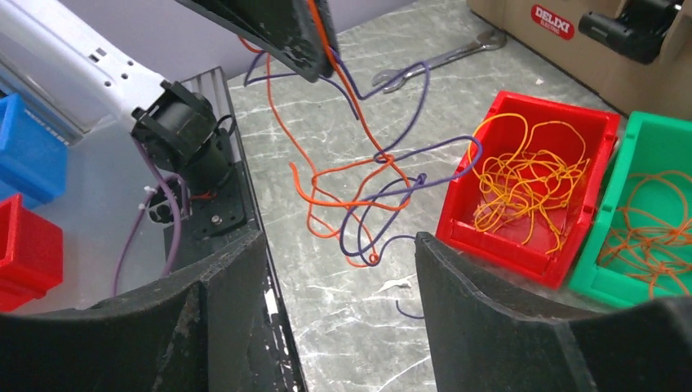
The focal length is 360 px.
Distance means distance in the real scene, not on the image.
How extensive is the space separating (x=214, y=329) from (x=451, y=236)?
0.299 m

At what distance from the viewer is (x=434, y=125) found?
0.496 metres

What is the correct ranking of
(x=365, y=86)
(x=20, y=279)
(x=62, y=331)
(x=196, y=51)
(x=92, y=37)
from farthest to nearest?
(x=196, y=51) > (x=365, y=86) > (x=20, y=279) > (x=92, y=37) > (x=62, y=331)

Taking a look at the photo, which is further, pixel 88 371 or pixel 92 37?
pixel 92 37

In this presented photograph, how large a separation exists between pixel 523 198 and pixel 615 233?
0.092 m

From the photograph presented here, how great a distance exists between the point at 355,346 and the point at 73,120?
0.670 meters

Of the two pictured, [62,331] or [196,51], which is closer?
[62,331]

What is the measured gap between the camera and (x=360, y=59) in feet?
2.041

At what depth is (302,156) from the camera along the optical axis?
0.515 meters

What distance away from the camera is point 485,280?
9.1 centimetres

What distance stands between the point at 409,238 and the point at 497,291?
0.325 metres

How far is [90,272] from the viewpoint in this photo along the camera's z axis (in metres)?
0.472

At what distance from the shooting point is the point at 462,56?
0.566 meters

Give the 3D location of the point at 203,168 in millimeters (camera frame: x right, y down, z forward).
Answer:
(-194, -34, 460)

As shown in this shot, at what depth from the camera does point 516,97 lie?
1.270 feet

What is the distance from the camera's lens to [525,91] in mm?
496

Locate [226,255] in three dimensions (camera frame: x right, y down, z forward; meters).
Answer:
(-0.040, 0.019, 0.112)
